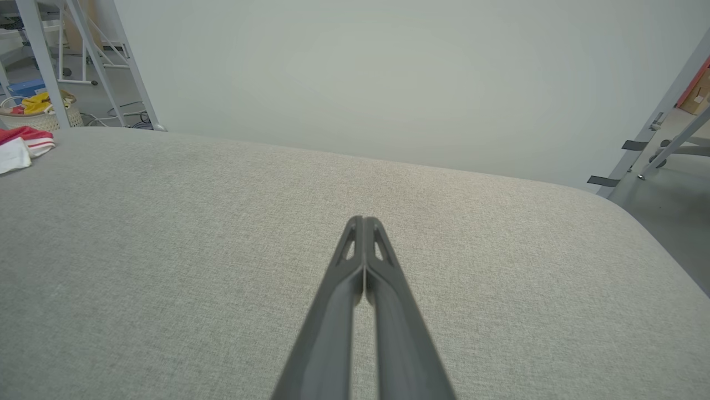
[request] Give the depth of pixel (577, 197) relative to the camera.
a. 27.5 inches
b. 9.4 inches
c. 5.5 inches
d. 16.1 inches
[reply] d. 16.1 inches
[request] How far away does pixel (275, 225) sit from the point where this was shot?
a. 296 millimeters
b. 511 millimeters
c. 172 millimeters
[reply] a. 296 millimeters
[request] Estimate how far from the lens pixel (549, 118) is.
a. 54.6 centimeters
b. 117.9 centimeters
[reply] a. 54.6 centimeters
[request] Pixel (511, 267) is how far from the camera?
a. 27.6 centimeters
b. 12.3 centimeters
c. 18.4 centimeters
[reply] a. 27.6 centimeters
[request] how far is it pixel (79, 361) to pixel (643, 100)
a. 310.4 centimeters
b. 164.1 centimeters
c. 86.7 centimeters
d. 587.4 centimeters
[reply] c. 86.7 centimeters
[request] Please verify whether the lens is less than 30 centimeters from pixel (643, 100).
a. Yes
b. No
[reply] b. No
